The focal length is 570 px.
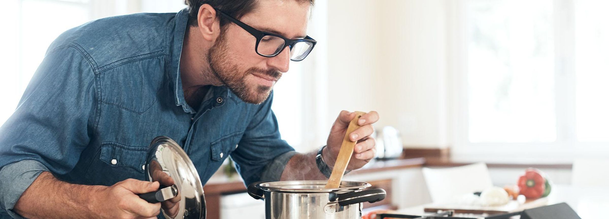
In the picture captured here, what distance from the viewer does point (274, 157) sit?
1.54m

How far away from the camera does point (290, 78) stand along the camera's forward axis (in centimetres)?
392

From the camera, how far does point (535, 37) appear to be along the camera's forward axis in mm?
4324

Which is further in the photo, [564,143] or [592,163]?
[564,143]

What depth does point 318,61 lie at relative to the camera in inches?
160

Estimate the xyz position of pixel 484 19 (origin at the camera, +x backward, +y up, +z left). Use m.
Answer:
(-4.55, 0.72, -1.44)

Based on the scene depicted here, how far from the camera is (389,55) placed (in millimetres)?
4832

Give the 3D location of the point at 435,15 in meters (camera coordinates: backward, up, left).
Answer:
(-4.57, 0.76, -1.05)

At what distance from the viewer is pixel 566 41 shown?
4.18m

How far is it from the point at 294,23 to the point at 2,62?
6.15 ft

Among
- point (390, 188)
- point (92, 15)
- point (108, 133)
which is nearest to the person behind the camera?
point (108, 133)

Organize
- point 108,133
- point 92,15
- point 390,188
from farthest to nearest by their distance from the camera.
point 390,188 > point 92,15 > point 108,133

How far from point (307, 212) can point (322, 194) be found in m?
0.04

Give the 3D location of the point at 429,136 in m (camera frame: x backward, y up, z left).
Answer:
(-4.62, -0.22, -1.02)

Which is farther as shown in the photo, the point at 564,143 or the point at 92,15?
the point at 564,143

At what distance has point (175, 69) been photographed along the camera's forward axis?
4.23 feet

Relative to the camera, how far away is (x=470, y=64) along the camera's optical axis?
4613mm

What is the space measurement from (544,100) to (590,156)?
53cm

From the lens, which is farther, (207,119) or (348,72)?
(348,72)

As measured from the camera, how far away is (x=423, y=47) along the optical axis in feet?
15.2

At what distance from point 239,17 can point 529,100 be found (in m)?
3.66

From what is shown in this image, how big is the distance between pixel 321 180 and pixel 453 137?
3699mm

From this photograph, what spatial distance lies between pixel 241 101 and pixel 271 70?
0.26 m
